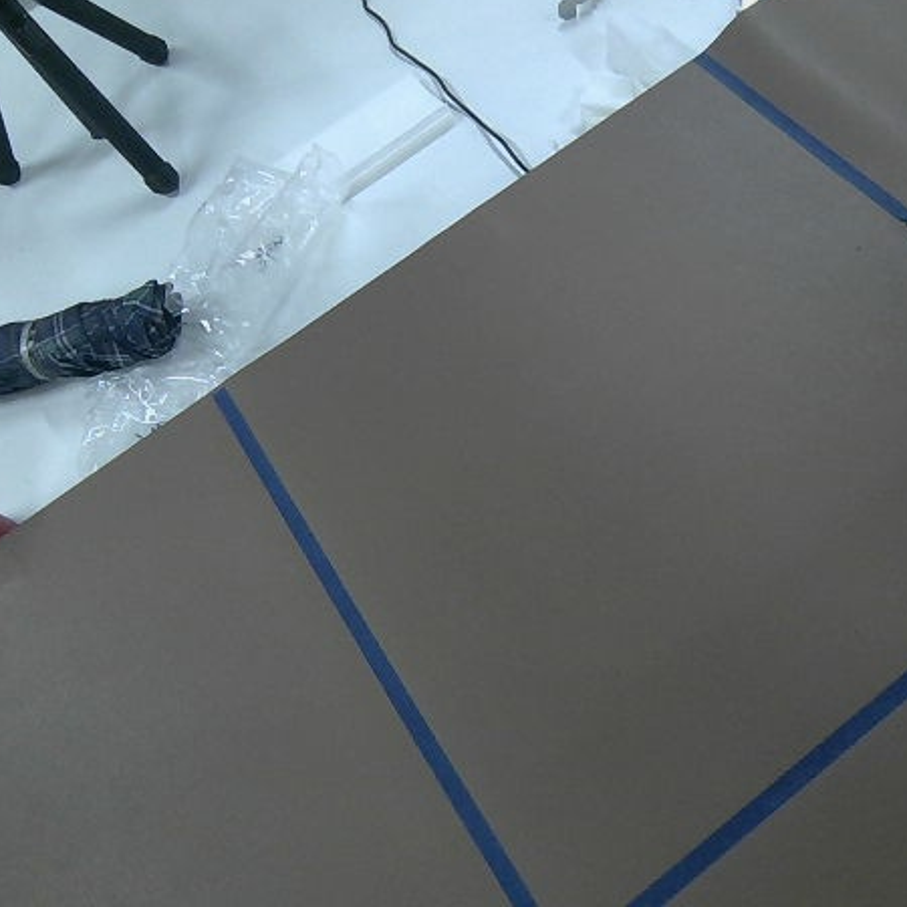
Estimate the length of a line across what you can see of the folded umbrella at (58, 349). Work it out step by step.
Actual span ≈ 5.2 cm
Edges: (48, 315), (67, 379)
Span in pixels = sqrt((67 - 48)^2 + (379 - 315)^2) = 67 px
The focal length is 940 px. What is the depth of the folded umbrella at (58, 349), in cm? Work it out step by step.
Distance from the camera = focal length * actual span / span in pixels = 940 * 5.2 / 67 = 73.0 cm
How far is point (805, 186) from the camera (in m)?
0.595
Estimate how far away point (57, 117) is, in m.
0.923
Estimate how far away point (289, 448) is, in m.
0.580
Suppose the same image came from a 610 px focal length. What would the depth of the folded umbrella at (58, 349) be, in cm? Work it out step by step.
Distance from the camera = focal length * actual span / span in pixels = 610 * 5.2 / 67 = 47.3 cm
